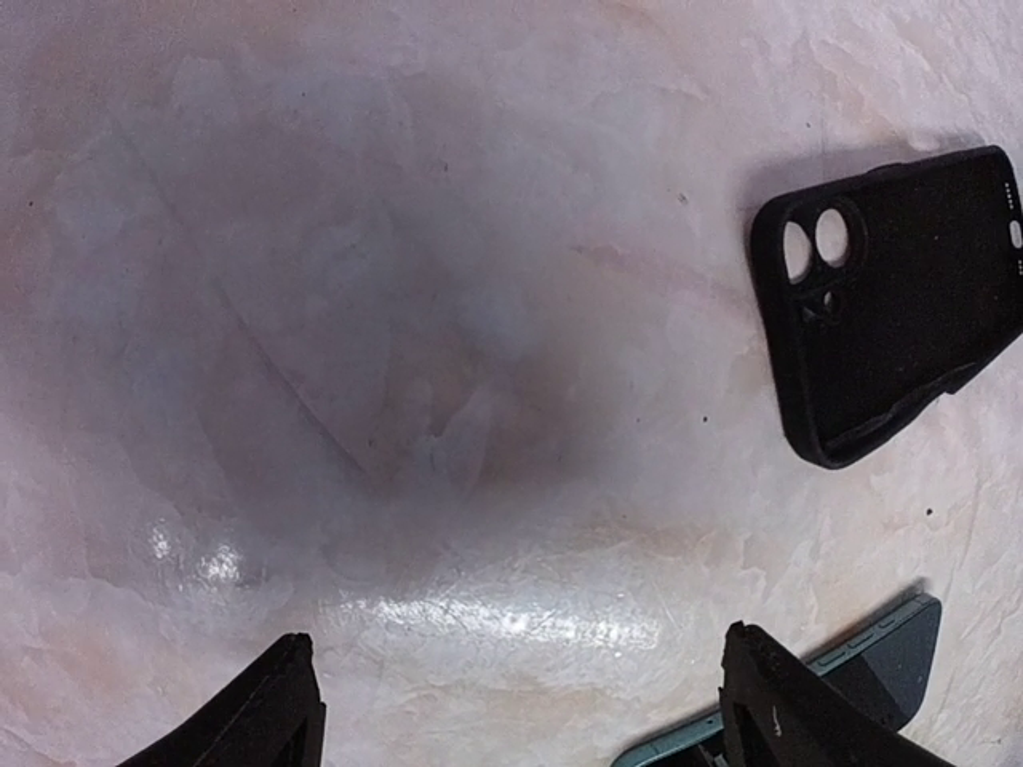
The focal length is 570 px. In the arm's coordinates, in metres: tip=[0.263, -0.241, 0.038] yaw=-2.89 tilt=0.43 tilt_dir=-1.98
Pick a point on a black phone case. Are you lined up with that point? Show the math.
Black phone case: pixel (886, 331)
Spot straight below the gripper: (480, 588)
Error right in the picture ≈ 0.124 m
Error up in the picture ≈ 0.058 m
Picture right, in the arm's axes = (cos(yaw), sin(yaw)) = (cos(-2.89), sin(-2.89)) = (-0.969, -0.249)
Picture up, in the arm's axes = (-sin(yaw), cos(yaw)) = (0.249, -0.969)
Move = error right × picture right + error up × picture up = 0.124 × (-0.969, -0.249) + 0.058 × (0.249, -0.969) = (-0.106, -0.087) m
Target = tip + move = (0.263, -0.241) + (-0.106, -0.087) = (0.157, -0.328) m
Length of the move = √((-0.106)² + (-0.087)²) = 0.137 m
Lined up (within 0.02 m)? 0.137 ≥ 0.02, so no
